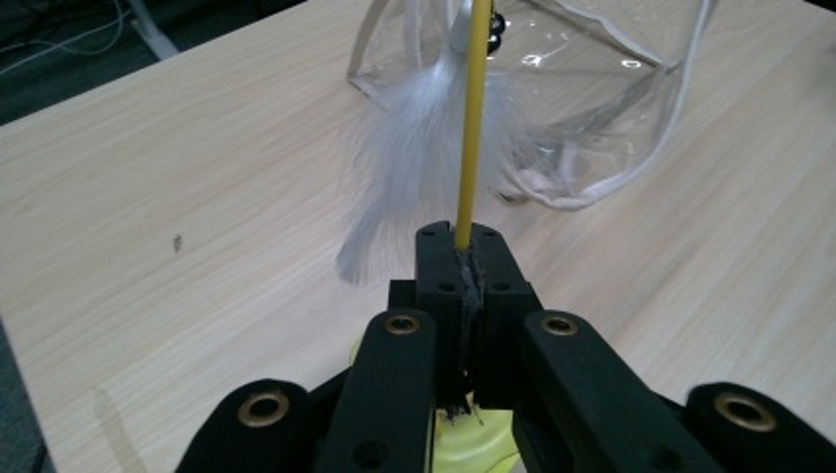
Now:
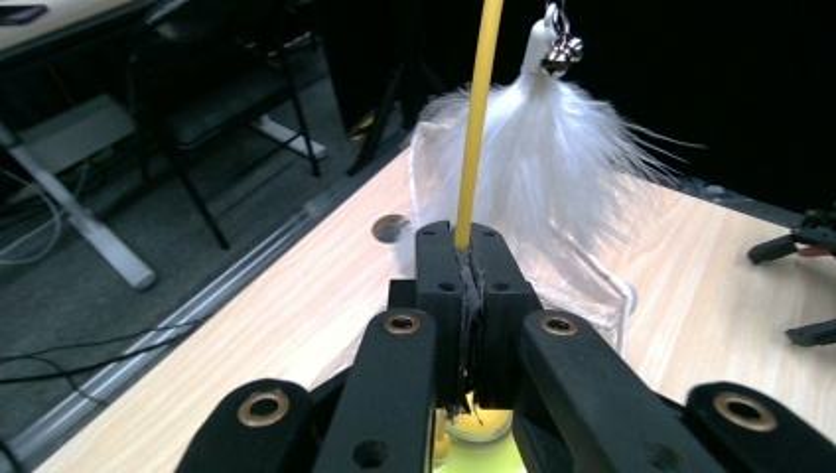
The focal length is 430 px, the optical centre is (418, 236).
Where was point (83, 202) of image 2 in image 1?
[151, 8]
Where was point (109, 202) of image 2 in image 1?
[172, 15]
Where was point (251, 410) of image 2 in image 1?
on the gripper
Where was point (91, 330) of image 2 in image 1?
hidden
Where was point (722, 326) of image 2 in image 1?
[795, 95]
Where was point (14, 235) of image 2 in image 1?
[79, 28]
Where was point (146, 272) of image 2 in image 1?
hidden
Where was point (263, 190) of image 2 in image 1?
hidden
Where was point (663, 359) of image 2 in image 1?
[725, 106]
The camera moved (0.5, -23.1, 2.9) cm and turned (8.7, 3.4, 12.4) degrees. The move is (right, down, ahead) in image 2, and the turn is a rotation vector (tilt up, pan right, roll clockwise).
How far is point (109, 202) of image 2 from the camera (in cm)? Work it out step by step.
Same point in image 1: (172, 15)
Lens distortion: small
Without the rotation = (172, 15) rotated by (-8.7, -3.4, -12.4) degrees = (117, 143)
Shift in y = 143 - 202 = -59 px
Pixels from centre = 143 - 236 = -93 px
Depth = (focal length · move down - pixels from centre · move ahead) / shift = (430 · (-23.1) - (-93) · 2.9) / (-59) = (-9933 - (-269.7)) / (-59) = -9663.3 / (-59) = 163.8 cm
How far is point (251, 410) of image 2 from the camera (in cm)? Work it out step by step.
Same point in image 1: it moves with the camera, so can't triangulate
Estimated depth ≈ 5.8 cm
